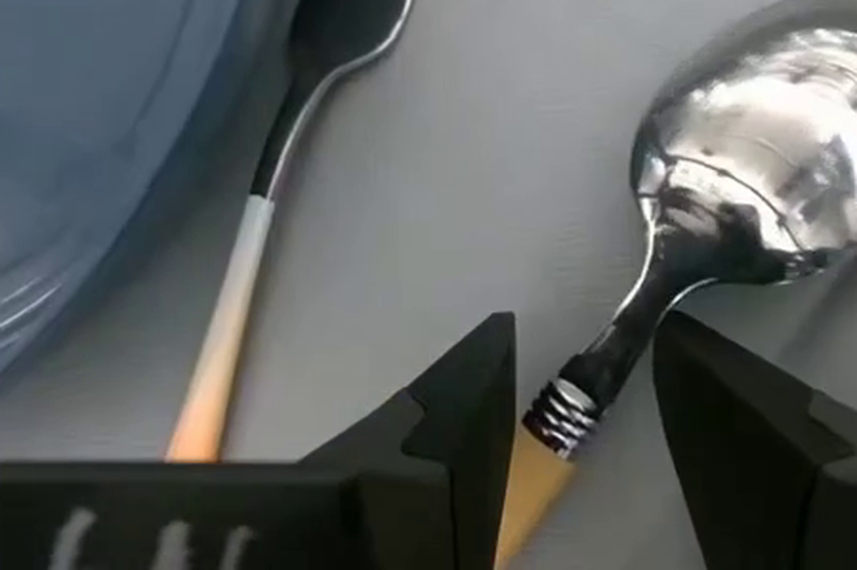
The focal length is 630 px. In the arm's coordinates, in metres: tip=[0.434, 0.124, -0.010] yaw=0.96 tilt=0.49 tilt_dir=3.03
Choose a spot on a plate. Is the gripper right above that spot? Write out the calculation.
Plate: at (65, 96)
Spot straight below the gripper: (583, 337)
Gap right in the picture ≈ -0.105 m
Gap up in the picture ≈ 0.047 m
Picture right, in the arm's axes = (cos(yaw), sin(yaw)) = (cos(0.96), sin(0.96)) = (0.574, 0.819)
Picture up, in the arm's axes = (-sin(yaw), cos(yaw)) = (-0.819, 0.574)
Move = gap right · picture right + gap up · picture up = -0.105 · (0.574, 0.819) + 0.047 · (-0.819, 0.574) = (-0.099, -0.059) m
Target = tip + move = (0.434, 0.124) + (-0.099, -0.059) = (0.335, 0.065) m
Distance to move = √((-0.099)² + (-0.059)²) = 0.115 m
Lined up (within 0.02 m)? 0.115 ≥ 0.02, so no
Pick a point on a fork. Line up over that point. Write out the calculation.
Fork: at (334, 18)
Spot straight below the gripper: (583, 337)
Gap right in the picture ≈ -0.045 m
Gap up in the picture ≈ 0.059 m
Picture right, in the arm's axes = (cos(yaw), sin(yaw)) = (cos(0.96), sin(0.96)) = (0.574, 0.819)
Picture up, in the arm's axes = (-sin(yaw), cos(yaw)) = (-0.819, 0.574)
Move = gap right · picture right + gap up · picture up = -0.045 · (0.574, 0.819) + 0.059 · (-0.819, 0.574) = (-0.074, -0.003) m
Target = tip + move = (0.434, 0.124) + (-0.074, -0.003) = (0.360, 0.121) m
Distance to move = √((-0.074)² + (-0.003)²) = 0.074 m
Already lined up (within 0.02 m)? 0.074 ≥ 0.02, so no
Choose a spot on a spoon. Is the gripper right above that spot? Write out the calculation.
Spoon: at (789, 208)
Spot straight below the gripper: (583, 337)
Gap right in the picture ≈ 0.032 m
Gap up in the picture ≈ 0.020 m
Picture right, in the arm's axes = (cos(yaw), sin(yaw)) = (cos(0.96), sin(0.96)) = (0.574, 0.819)
Picture up, in the arm's axes = (-sin(yaw), cos(yaw)) = (-0.819, 0.574)
Move = gap right · picture right + gap up · picture up = 0.032 · (0.574, 0.819) + 0.020 · (-0.819, 0.574) = (0.002, 0.038) m
Target = tip + move = (0.434, 0.124) + (0.002, 0.038) = (0.436, 0.162) m
Distance to move = √(0.002² + 0.038²) = 0.038 m
Lined up (within 0.02 m)? 0.038 ≥ 0.02, so no
